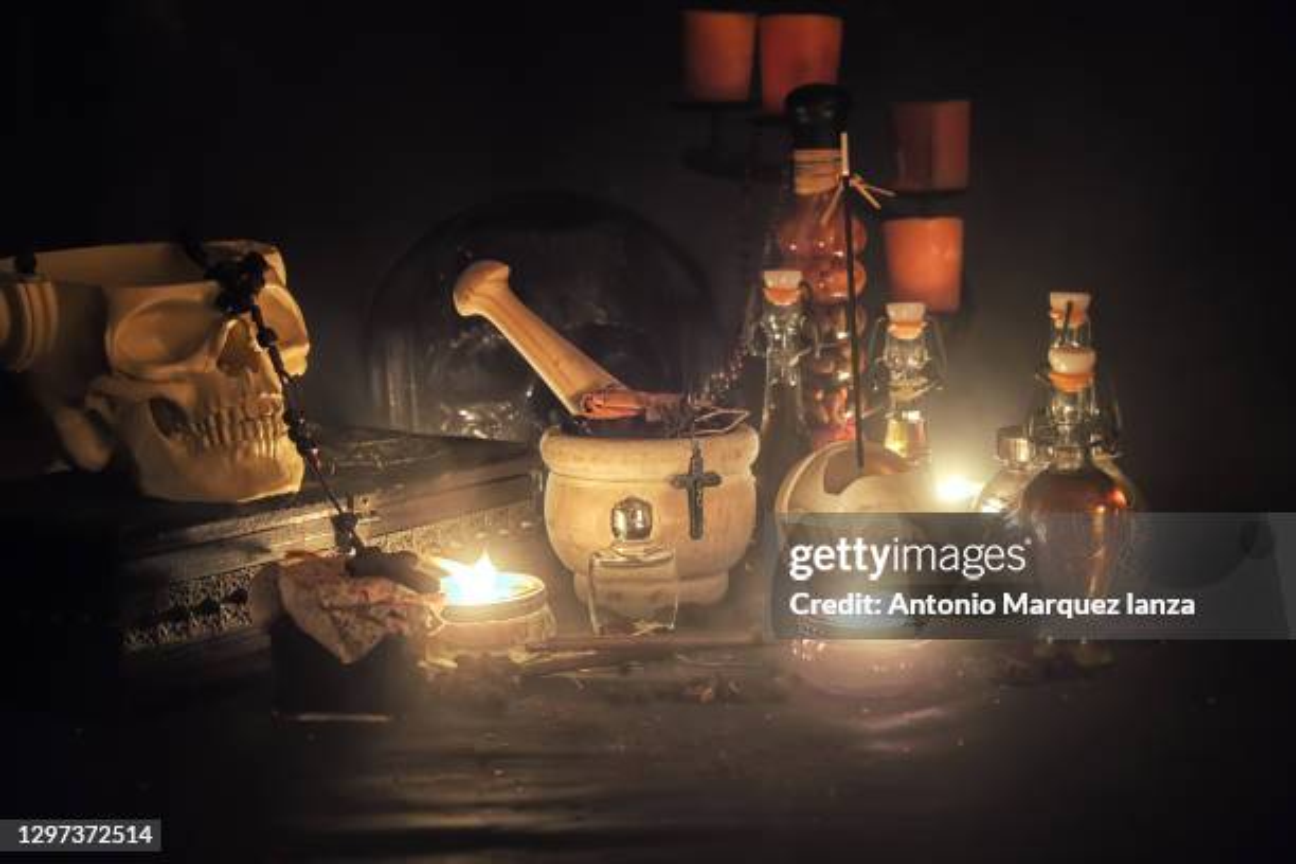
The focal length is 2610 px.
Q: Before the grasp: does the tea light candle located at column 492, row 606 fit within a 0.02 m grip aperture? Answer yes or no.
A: no
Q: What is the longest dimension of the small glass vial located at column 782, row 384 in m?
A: roughly 0.13 m
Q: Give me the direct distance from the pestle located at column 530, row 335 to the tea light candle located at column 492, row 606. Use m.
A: roughly 0.19 m
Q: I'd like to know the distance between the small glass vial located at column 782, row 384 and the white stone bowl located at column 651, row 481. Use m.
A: roughly 0.14 m
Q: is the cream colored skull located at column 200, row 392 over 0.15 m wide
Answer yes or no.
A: no
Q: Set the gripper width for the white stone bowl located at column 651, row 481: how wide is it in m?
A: roughly 0.11 m
